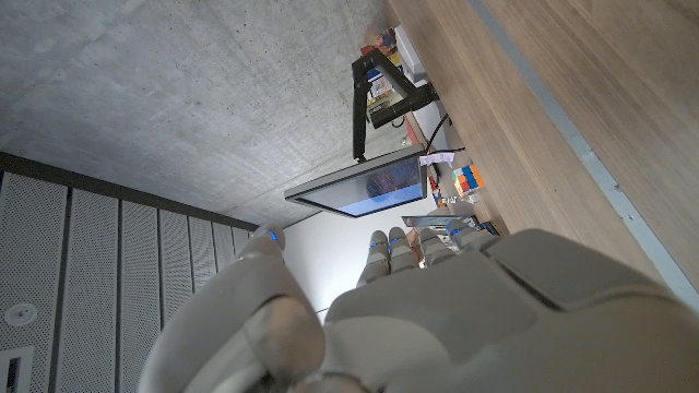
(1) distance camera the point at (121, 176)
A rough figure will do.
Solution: about 131cm
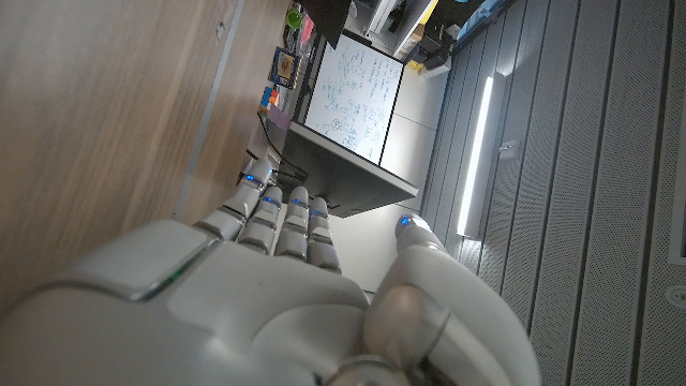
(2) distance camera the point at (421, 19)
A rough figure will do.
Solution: about 209cm
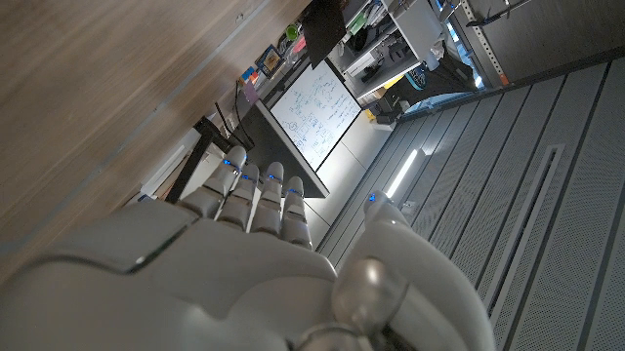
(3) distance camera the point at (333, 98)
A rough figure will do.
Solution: about 240cm
